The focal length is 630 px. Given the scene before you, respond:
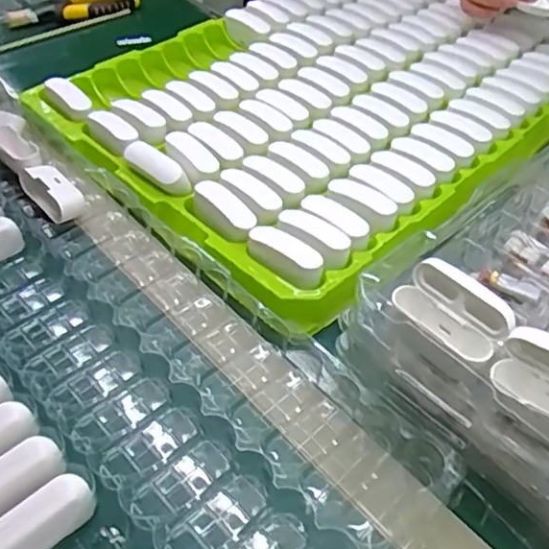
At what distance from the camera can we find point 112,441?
1.279 feet

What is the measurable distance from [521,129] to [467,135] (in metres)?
0.06

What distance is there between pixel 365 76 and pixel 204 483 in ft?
1.49

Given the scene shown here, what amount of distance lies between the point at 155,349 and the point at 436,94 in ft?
1.29

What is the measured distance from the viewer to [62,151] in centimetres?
56.6

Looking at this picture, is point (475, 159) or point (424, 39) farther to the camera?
point (424, 39)

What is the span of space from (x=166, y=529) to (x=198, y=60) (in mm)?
539

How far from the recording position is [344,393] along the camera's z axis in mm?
416

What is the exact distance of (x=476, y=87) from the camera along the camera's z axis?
64.1 cm

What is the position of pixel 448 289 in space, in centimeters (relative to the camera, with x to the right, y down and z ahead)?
(10.5, 0.9, 37.5)

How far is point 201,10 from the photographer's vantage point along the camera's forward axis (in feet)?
2.66

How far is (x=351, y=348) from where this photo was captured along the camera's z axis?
0.41m

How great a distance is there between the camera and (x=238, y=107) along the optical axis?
0.61 m

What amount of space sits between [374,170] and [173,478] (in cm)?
31.1

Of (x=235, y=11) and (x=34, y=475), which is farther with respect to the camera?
(x=235, y=11)

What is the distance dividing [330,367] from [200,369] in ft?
0.29

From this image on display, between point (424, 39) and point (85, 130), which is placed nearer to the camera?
point (85, 130)

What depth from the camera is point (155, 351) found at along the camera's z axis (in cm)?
42.7

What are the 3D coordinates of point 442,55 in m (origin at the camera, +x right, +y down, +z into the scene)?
(0.189, -0.246, 0.690)

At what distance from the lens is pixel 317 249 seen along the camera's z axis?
1.549 ft

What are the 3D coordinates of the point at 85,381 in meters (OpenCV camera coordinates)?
(-0.125, 0.071, 0.421)

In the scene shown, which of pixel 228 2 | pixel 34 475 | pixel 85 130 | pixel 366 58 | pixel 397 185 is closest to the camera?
pixel 34 475

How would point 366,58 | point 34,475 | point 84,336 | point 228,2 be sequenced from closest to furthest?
point 34,475 < point 84,336 < point 366,58 < point 228,2
